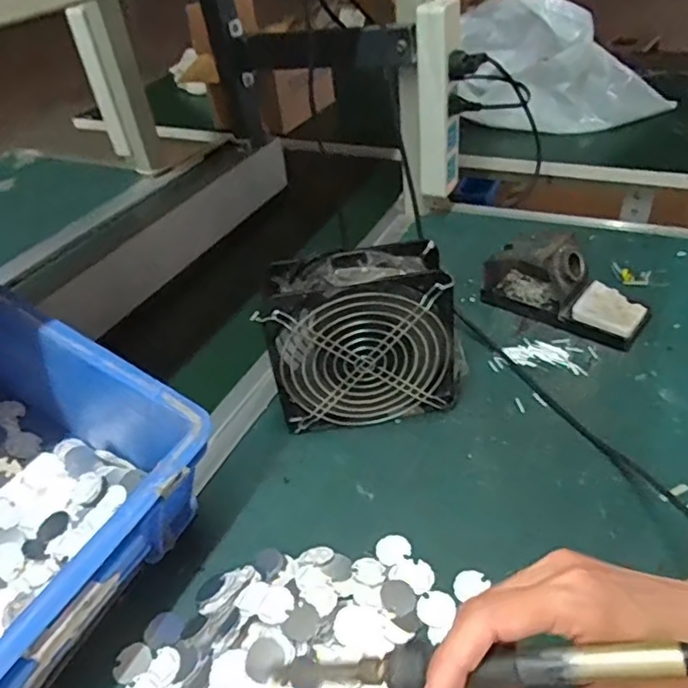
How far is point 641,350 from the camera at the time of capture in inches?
21.91

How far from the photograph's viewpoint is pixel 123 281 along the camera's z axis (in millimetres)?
663

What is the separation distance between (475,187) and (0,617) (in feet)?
2.84

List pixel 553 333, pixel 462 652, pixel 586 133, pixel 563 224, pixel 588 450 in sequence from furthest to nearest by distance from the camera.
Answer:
pixel 586 133, pixel 563 224, pixel 553 333, pixel 588 450, pixel 462 652

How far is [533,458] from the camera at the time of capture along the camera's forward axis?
485 millimetres

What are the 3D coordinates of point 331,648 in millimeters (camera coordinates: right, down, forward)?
(-8, 192, 380)

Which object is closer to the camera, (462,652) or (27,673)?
(462,652)

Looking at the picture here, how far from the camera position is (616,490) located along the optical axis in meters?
0.45

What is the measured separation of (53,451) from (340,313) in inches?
10.07

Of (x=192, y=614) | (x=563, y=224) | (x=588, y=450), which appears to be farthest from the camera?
(x=563, y=224)

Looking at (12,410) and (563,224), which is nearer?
(12,410)

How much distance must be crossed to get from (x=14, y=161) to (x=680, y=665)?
1259mm

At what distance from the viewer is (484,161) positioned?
0.93 m

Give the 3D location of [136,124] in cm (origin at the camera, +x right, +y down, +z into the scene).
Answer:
(-33.2, -35.1, 95.3)

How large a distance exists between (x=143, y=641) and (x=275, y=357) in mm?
215

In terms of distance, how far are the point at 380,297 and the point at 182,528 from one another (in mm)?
233

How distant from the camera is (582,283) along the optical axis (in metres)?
0.60

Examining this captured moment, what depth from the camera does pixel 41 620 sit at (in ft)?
1.03

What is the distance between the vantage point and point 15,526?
1.442 ft

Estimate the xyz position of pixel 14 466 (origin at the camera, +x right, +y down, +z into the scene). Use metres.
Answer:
(-0.252, 0.094, 0.464)

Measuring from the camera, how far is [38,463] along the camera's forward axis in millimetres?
474

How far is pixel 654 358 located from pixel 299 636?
0.40m

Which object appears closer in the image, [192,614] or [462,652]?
[462,652]
